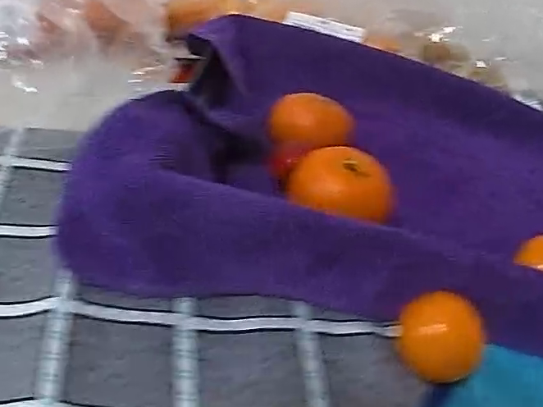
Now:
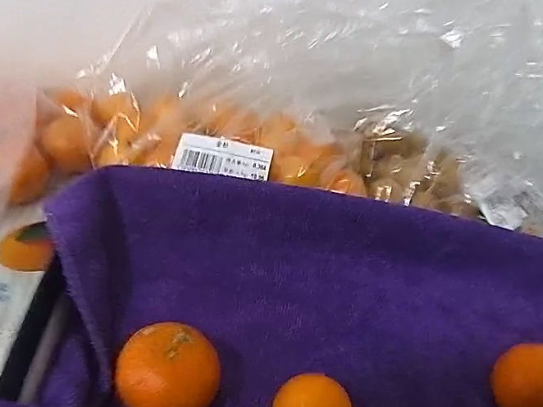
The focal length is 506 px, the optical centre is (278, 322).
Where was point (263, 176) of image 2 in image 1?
[357, 44]
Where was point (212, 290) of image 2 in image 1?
hidden
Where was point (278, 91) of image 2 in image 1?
out of view
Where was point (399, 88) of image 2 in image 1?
[451, 11]
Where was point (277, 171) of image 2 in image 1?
[366, 44]
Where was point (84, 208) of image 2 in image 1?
[228, 30]
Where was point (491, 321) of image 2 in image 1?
[531, 170]
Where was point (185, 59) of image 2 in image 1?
out of view
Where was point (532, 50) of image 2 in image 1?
out of view
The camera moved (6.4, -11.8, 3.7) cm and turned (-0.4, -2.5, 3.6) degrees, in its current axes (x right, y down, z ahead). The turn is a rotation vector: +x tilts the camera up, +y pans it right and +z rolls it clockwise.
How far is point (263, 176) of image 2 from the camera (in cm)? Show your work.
In image 1: (357, 44)
Lens distortion: too large to triangulate
Depth by eye: about 26.9 cm
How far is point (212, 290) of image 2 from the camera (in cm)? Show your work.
In image 1: hidden, so can't triangulate
Depth by eye: about 24.4 cm
